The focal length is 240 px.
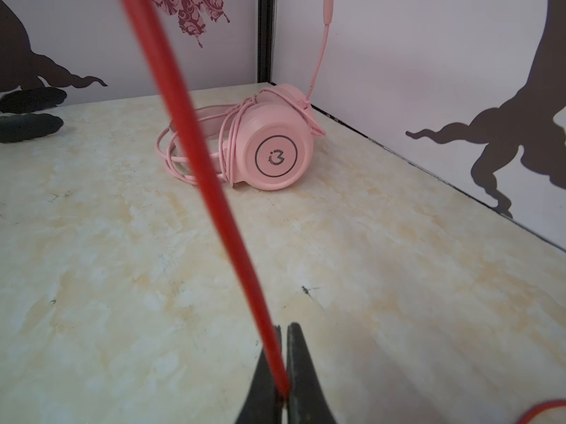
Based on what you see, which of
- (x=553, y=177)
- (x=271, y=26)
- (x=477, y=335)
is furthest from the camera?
(x=271, y=26)

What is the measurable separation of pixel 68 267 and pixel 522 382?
0.380m

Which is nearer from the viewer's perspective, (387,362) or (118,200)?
(387,362)

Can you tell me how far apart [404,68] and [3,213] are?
581 millimetres

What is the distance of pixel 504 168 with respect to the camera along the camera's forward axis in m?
0.339

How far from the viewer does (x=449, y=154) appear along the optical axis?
0.387 m

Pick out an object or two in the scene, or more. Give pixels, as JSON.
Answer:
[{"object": "orange-red cable", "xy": [189, 121]}]

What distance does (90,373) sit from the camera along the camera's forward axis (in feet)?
0.542

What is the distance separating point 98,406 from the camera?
15.4cm

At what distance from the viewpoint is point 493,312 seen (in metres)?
0.220

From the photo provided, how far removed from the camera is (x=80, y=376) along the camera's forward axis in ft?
0.538

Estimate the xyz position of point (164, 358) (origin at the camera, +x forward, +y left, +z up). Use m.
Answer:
(0.175, 0.084, -0.098)

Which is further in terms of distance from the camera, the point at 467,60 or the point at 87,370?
the point at 467,60

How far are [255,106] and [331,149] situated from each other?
18.6 cm

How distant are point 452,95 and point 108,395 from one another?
0.512m

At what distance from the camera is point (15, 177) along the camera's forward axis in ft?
0.970

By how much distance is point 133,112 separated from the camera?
45.1cm

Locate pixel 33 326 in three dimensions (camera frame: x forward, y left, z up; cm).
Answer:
(18.2, 18.6, -8.0)
